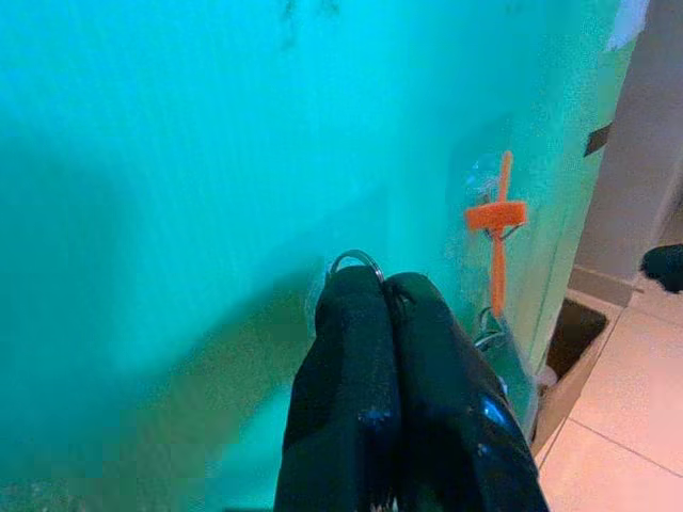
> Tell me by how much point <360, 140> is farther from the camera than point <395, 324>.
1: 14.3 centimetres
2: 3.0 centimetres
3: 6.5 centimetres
2
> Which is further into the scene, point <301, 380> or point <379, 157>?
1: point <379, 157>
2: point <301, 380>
1
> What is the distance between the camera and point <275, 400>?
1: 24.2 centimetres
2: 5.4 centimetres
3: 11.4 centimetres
3
